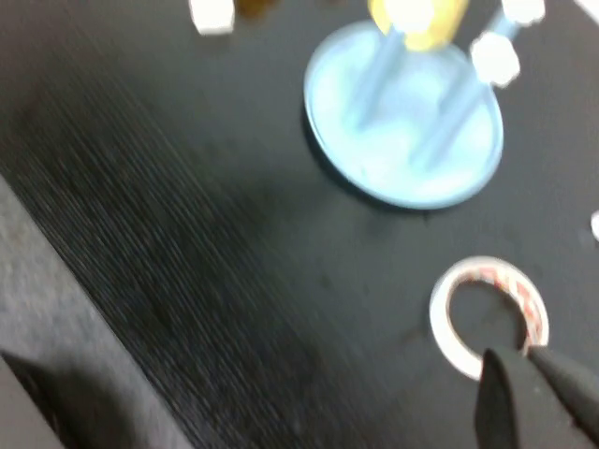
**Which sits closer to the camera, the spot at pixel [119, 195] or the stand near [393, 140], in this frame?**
spot at pixel [119, 195]

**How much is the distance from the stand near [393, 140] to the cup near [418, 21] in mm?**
138

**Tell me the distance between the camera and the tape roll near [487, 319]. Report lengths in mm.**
466

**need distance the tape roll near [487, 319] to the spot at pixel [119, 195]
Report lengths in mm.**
313

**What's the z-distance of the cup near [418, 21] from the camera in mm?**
393

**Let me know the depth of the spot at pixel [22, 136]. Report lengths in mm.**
452

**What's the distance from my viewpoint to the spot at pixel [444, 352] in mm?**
446

